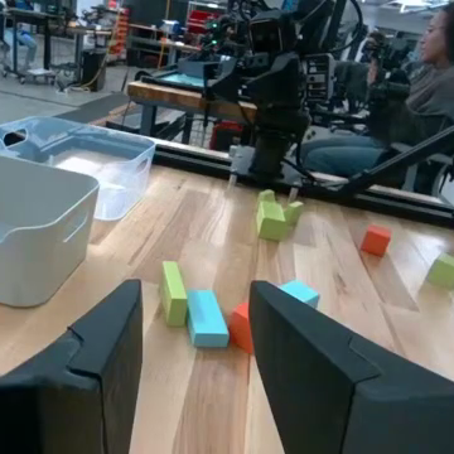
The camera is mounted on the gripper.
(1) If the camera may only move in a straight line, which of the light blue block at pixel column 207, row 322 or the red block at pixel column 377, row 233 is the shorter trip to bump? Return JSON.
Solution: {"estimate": "the light blue block"}
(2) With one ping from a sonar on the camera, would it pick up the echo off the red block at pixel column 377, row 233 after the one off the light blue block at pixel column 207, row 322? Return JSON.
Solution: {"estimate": "yes"}
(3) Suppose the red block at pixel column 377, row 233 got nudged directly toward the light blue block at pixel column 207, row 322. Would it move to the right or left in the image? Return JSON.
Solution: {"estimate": "left"}
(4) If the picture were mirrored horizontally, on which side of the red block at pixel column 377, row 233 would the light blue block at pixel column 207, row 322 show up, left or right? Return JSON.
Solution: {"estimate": "right"}
